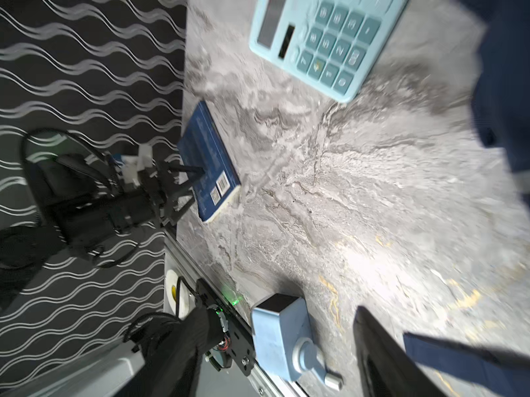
Query: lateral/vertical alignment correction for the calculator @ (324, 40)
[meters]
Result: 0.041 metres right and 0.118 metres up to line up with the calculator @ (324, 40).
Query: How far past the fingertips, in the pointing direction, is the calculator @ (324, 40)? [meters]
Result: 0.206 metres.
